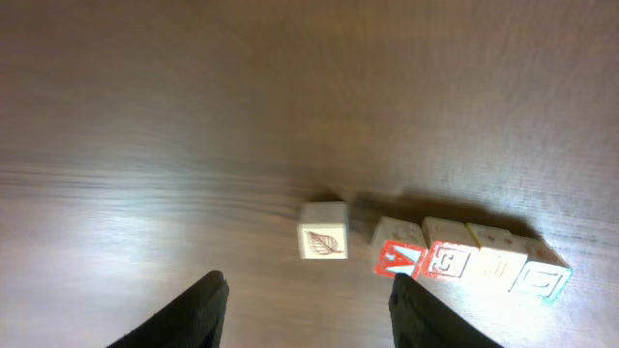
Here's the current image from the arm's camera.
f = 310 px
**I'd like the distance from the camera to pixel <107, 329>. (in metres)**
about 0.316 m

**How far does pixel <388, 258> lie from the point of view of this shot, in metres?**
about 0.205 m

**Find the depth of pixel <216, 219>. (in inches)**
about 9.7 in

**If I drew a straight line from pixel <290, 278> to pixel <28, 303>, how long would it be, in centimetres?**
about 27.5 cm

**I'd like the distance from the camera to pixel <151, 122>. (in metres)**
about 0.220 m

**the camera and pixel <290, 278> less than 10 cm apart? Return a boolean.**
false

